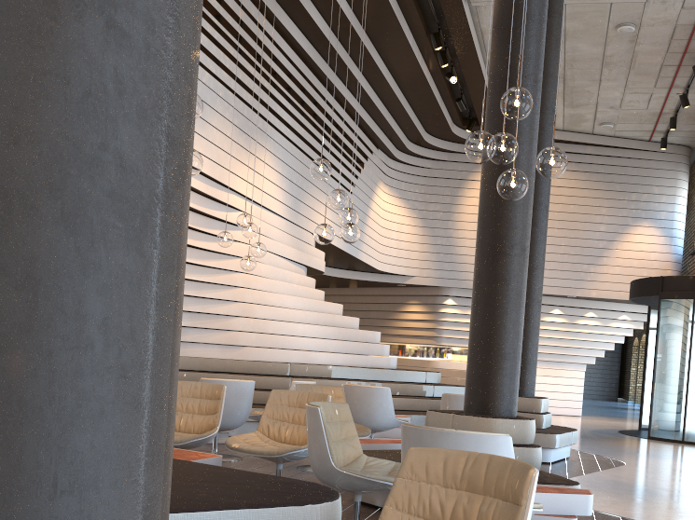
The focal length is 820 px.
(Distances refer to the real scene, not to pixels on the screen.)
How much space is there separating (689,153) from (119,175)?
63.9 ft

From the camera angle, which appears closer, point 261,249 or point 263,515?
point 263,515

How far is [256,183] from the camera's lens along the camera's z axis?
10469 mm

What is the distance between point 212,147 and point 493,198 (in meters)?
4.34

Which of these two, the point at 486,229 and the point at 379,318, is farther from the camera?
the point at 379,318

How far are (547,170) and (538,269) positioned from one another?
18.8ft

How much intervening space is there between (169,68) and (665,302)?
561 inches

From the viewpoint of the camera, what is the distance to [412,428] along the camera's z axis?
12.0 ft

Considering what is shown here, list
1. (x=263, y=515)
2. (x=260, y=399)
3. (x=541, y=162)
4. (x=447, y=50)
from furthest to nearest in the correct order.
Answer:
1. (x=447, y=50)
2. (x=260, y=399)
3. (x=541, y=162)
4. (x=263, y=515)

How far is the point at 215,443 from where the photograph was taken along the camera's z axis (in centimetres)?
767

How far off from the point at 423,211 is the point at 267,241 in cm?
777

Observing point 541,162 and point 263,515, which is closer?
point 263,515

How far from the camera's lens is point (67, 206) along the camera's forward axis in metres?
0.48

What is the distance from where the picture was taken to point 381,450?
6.09m

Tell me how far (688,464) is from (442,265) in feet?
28.7

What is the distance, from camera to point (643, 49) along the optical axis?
13262 mm

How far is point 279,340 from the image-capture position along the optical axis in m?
10.6

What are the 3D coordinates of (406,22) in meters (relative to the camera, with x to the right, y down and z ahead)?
(0.86, -3.39, 12.50)

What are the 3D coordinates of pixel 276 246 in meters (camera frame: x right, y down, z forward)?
(-0.94, -0.17, 11.19)

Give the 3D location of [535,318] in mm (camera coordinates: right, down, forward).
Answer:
(2266, 699, 9867)

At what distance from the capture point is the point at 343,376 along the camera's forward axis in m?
10.8

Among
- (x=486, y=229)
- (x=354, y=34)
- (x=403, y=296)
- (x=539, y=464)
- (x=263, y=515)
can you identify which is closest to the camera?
(x=263, y=515)

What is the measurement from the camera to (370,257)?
1654cm
